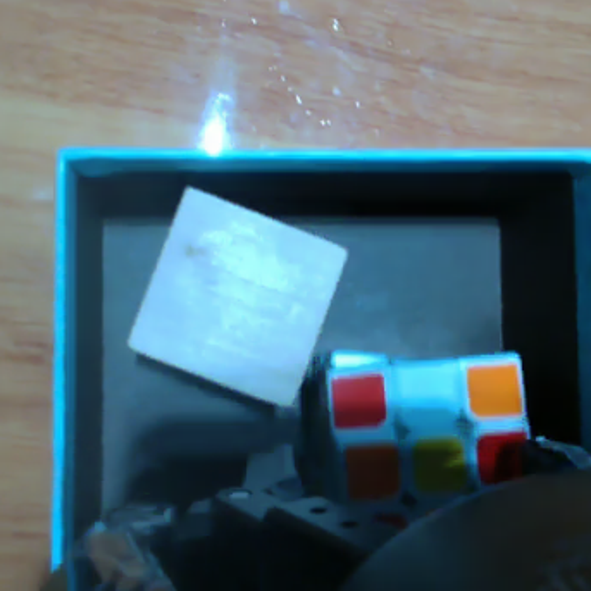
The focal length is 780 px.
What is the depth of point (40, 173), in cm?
26.3
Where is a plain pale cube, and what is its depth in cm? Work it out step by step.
Position in the image: (247, 274)
Edges: (157, 267), (319, 330)
Size in pixels = √((319 − 157)² + (330 − 267)²) = 174 px
True size ≈ 4.7 cm
Depth = focal length × true size / size in pixels = 780 × 4.7 / 174 = 21.1 cm
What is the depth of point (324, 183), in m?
0.226
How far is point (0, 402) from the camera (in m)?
0.259
